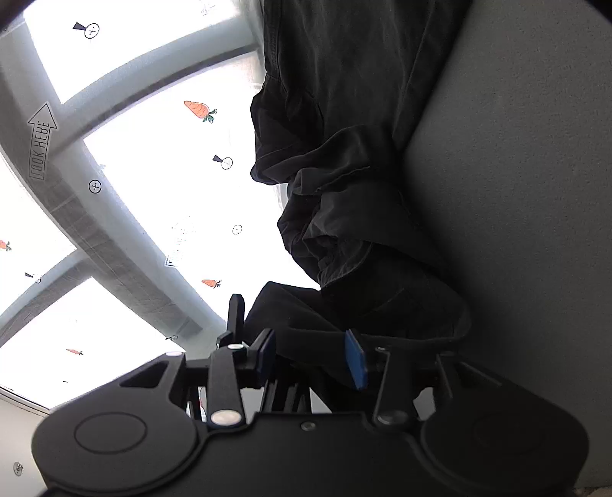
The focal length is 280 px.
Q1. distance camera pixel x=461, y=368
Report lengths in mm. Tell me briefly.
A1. Around 79 mm.

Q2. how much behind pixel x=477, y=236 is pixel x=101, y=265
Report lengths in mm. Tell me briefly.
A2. Depth difference is 333 mm.

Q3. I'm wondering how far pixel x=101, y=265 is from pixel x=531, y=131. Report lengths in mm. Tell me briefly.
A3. Looks like 736 mm.

